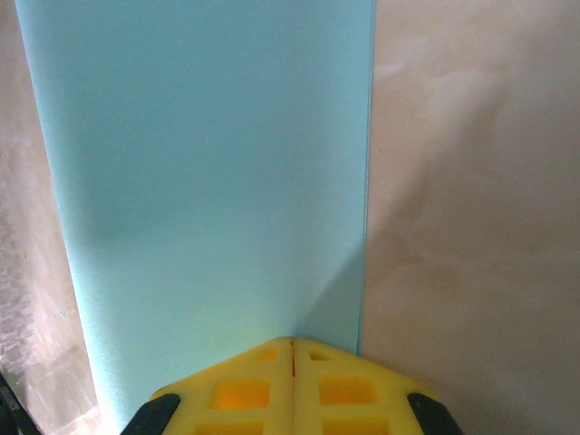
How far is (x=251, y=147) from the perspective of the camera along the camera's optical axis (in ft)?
0.283

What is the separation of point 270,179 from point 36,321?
0.256 meters

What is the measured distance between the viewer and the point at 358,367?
0.073 m

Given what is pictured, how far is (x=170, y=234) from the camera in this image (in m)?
0.116

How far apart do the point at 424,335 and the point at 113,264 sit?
12.7cm

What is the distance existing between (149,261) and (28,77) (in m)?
0.115

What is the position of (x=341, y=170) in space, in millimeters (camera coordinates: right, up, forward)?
(10, 10, 73)

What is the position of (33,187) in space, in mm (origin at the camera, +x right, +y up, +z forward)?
(-142, 19, 195)

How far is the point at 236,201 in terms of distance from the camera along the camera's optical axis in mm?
93

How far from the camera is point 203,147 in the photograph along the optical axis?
97mm

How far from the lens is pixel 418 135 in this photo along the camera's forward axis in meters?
0.062

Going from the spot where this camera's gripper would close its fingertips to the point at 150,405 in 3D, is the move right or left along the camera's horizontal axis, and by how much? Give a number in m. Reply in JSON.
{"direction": "left", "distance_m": 0.025}

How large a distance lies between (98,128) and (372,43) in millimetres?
112

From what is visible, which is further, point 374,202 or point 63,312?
point 63,312

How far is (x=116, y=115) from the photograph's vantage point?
124mm

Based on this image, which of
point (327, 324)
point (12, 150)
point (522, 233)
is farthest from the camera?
point (12, 150)

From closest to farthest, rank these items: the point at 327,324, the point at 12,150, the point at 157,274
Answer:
the point at 327,324 → the point at 157,274 → the point at 12,150

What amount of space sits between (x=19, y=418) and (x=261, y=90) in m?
0.443

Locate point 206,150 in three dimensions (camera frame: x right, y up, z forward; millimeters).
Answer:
(-23, 19, 97)

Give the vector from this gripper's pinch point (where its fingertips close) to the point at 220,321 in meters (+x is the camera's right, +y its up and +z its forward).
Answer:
(-0.022, 0.005, 0.016)

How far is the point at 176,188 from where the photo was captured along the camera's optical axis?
108mm

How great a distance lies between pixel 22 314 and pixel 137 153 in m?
0.242

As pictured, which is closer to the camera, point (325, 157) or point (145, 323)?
point (325, 157)

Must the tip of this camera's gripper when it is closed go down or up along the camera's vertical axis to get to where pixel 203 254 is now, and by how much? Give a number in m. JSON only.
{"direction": "up", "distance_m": 0.025}

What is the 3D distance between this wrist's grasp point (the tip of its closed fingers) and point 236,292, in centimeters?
2.3

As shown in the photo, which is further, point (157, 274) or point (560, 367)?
point (157, 274)

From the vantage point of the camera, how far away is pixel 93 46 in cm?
12.2
